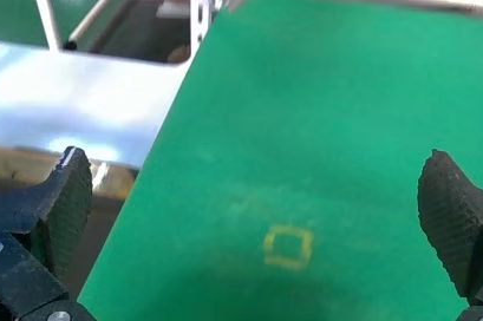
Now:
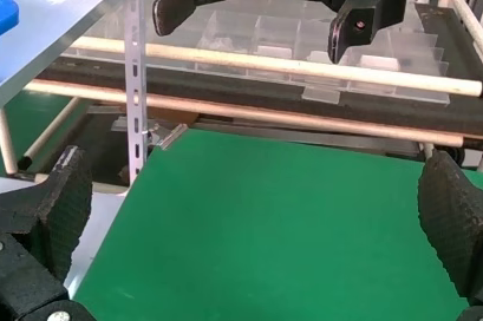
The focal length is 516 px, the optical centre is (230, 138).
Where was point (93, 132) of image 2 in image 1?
[138, 19]
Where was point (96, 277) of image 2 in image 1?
[169, 140]
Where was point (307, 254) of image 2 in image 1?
[404, 118]
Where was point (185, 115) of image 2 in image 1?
out of view
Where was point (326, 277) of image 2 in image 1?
[428, 142]
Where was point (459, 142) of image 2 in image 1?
out of view
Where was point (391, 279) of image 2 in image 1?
out of view
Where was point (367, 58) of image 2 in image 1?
out of view
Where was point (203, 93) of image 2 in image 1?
out of view
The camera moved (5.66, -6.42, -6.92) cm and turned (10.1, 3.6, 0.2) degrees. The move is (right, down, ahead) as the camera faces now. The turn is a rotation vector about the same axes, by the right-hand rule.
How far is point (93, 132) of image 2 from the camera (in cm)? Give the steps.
Same point in image 1: (138, 19)
Lens distortion: small
Corrected for the turn = (138, 19) rotated by (-10.1, -3.6, -0.2) degrees = (106, 111)
Shift in y = 111 - 132 = -21 px
Pixels from centre = 111 - 138 = -27 px
Depth = (focal length · move down - pixels from centre · move ahead) / shift = (516 · (-6.42) - (-27) · (-6.92)) / (-21) = (-3312.72 - 186.84) / (-21) = -3499.56 / (-21) = 166.6 cm
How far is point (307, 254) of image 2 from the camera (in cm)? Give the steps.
Same point in image 1: (404, 118)
Lens distortion: small
Corrected for the turn = (404, 118) rotated by (-10.1, -3.6, -0.2) degrees = (370, 208)
Shift in x = 370 - 307 = 63 px
Pixels from centre = 370 - 230 = 140 px
Depth = (focal length · move right - pixels from centre · move ahead) / shift = (516 · 5.66 - 140 · (-6.92)) / 63 = (2920.56 - (-968.8)) / 63 = 3889.36 / 63 = 61.7 cm
